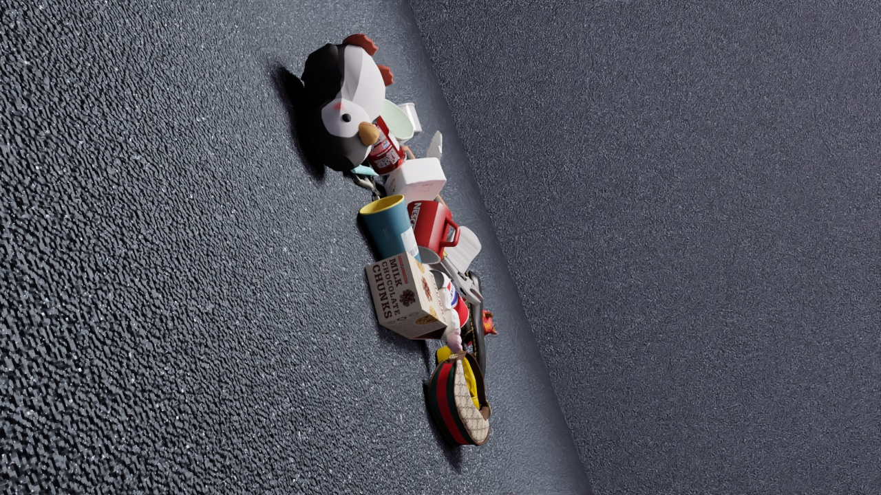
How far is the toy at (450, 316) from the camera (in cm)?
112.6
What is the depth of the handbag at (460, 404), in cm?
107.3
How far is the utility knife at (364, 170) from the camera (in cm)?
110.0
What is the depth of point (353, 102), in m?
0.870
